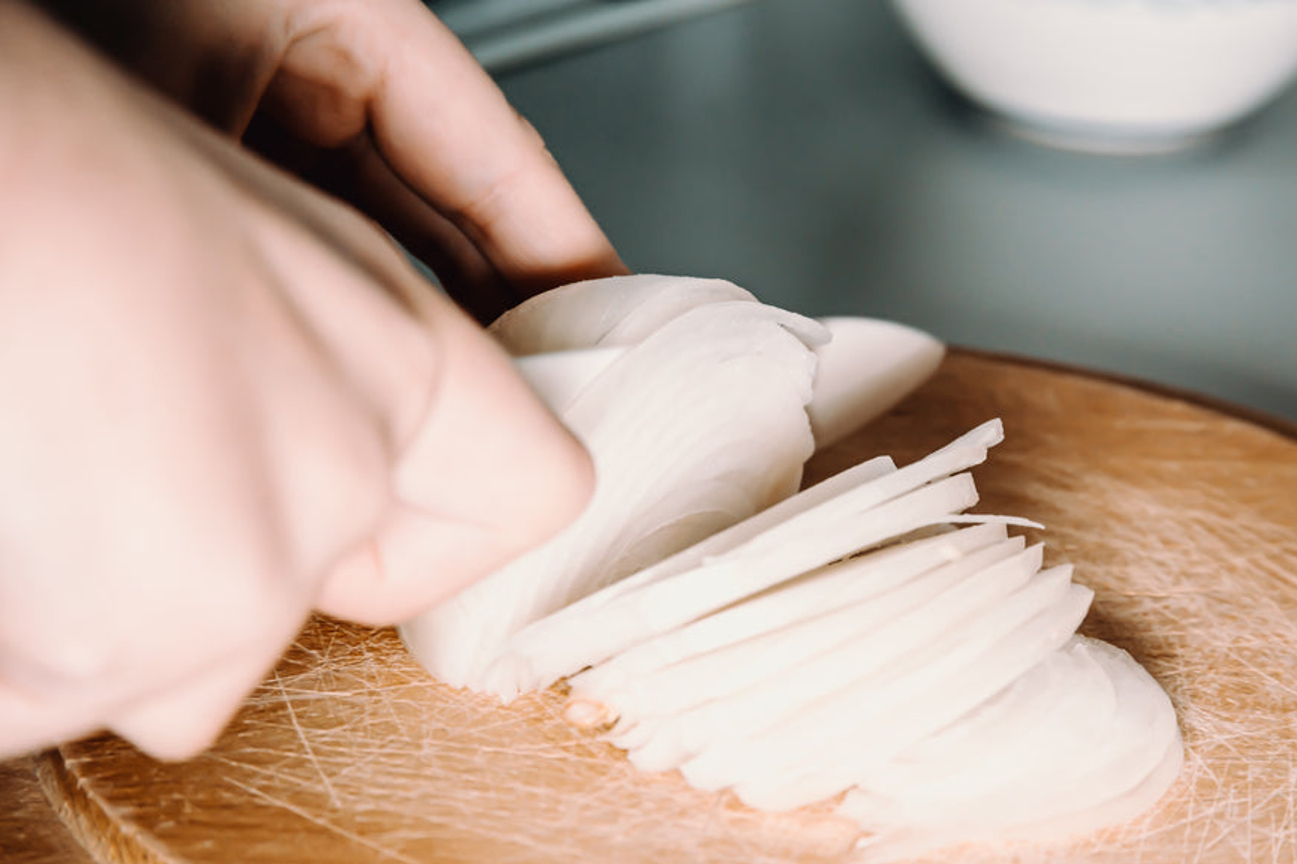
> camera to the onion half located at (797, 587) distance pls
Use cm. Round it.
26 centimeters.
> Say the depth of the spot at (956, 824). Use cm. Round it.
Looks like 25 centimeters.
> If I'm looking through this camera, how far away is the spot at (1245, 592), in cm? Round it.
Roughly 30 centimeters from the viewpoint.
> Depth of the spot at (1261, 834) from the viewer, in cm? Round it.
It's roughly 26 centimeters from the lens.
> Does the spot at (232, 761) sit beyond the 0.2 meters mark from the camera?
yes
